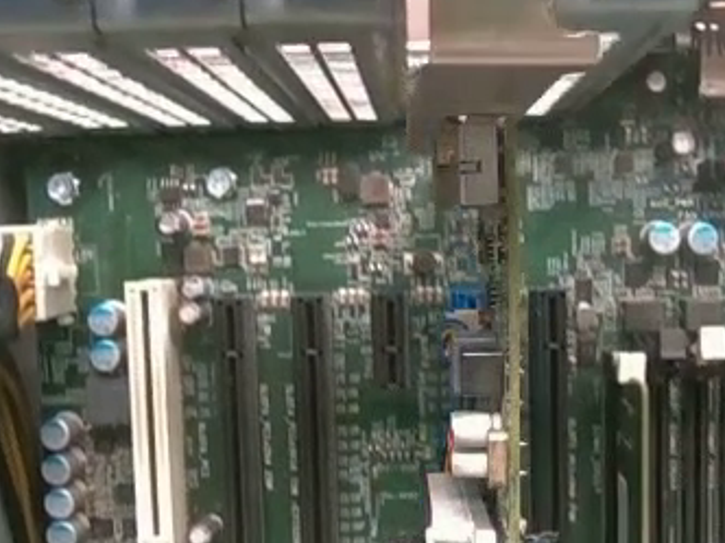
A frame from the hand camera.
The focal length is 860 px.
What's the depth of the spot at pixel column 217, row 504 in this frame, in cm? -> 23 cm
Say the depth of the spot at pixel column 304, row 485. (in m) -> 0.22 m
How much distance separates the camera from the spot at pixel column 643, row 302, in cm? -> 22 cm
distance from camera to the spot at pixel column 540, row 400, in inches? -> 9 in
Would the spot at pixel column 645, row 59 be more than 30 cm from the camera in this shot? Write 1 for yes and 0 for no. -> 0
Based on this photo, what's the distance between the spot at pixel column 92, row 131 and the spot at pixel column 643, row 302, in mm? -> 147 mm
